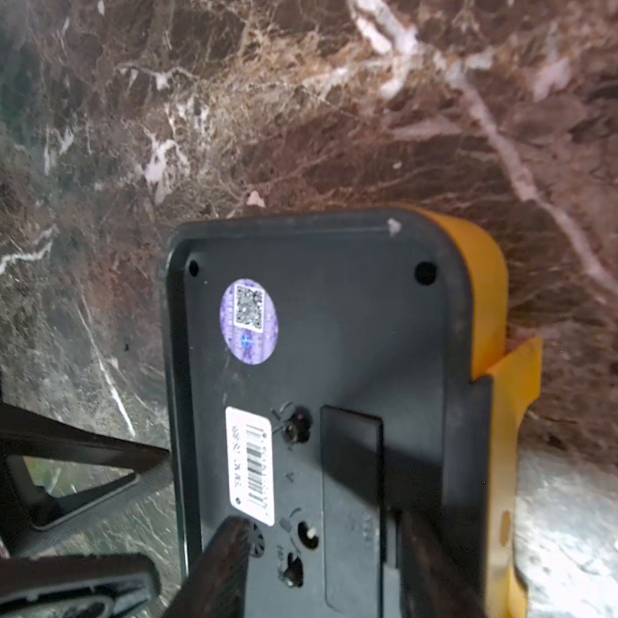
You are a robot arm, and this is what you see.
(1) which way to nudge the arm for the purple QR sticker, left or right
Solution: left
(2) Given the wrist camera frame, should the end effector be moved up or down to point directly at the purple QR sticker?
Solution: up
